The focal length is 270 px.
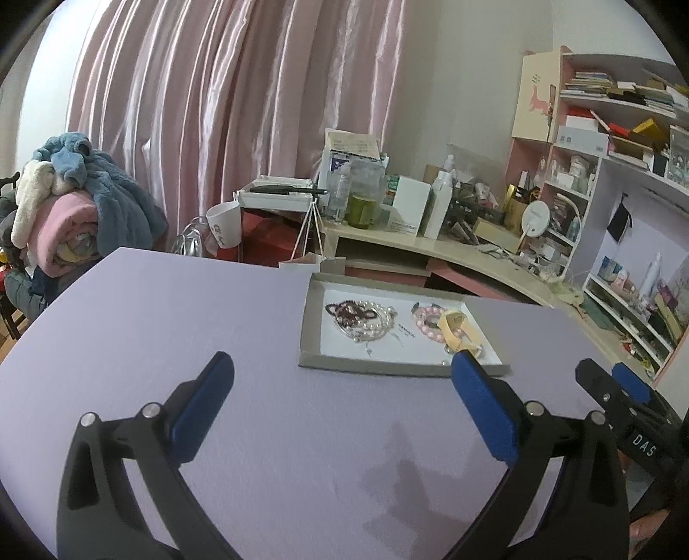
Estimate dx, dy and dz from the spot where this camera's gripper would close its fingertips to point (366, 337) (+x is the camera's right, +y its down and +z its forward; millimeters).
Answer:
(31, 42, 228)

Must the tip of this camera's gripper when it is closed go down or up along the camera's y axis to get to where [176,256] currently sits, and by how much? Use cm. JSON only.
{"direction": "up", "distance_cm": 8.6}

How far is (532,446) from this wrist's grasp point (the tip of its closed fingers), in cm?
9.8

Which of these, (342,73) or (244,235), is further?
(342,73)

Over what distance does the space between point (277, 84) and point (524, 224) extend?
1175 mm

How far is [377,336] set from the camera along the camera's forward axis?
36.4 cm

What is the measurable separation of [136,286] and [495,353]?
592 mm

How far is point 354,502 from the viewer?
0.540 ft

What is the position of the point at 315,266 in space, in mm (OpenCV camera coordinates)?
(-75, -41, 704)

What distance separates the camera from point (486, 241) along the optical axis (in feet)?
3.27

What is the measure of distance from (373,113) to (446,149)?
1.267 feet

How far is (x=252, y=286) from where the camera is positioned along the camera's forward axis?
41.8 cm

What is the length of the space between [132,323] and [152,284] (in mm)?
101

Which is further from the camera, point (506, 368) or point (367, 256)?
point (367, 256)

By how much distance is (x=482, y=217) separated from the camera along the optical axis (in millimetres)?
1062

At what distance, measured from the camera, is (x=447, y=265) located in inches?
33.15

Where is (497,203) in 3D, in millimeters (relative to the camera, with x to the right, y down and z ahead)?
(751, -381, 1095)

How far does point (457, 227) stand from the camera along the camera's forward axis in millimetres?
978

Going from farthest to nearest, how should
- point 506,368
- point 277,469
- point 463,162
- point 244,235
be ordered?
point 463,162
point 244,235
point 506,368
point 277,469

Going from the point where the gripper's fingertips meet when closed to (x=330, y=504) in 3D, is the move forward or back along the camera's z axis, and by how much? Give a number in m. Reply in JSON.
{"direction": "forward", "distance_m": 0.029}

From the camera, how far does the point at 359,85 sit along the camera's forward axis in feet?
2.88

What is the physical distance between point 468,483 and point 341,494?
12.7 cm

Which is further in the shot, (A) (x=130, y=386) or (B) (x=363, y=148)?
(B) (x=363, y=148)

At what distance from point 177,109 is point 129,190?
0.38 meters

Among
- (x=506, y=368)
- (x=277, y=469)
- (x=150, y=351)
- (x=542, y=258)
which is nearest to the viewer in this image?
(x=277, y=469)

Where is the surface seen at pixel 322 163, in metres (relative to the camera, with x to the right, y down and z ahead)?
(-0.070, -0.401, 0.832)

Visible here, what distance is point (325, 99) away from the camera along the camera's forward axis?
90.5cm
